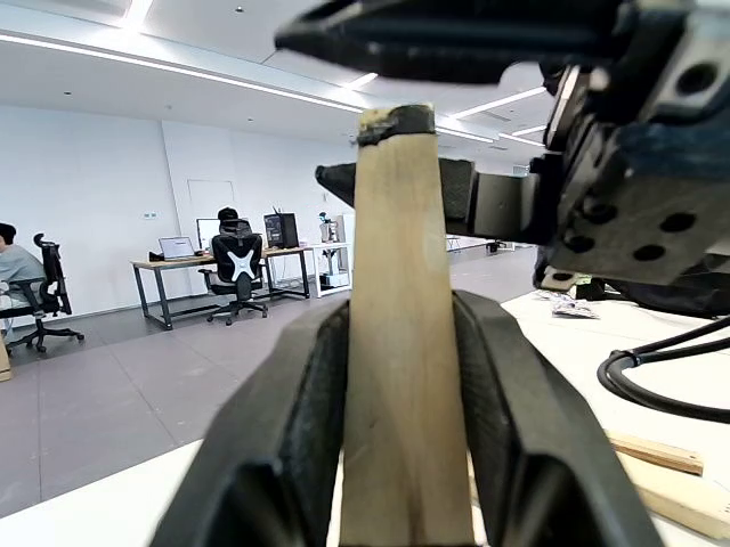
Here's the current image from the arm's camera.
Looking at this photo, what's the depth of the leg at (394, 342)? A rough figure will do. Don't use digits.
Eight centimetres.
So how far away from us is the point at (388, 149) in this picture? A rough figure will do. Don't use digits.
Ten centimetres.
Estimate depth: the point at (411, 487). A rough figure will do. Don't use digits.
Seven centimetres.
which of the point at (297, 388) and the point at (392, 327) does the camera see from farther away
The point at (392, 327).
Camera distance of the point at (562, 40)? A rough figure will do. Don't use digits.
Eight centimetres.
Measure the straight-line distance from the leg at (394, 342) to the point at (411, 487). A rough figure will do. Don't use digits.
Three centimetres.
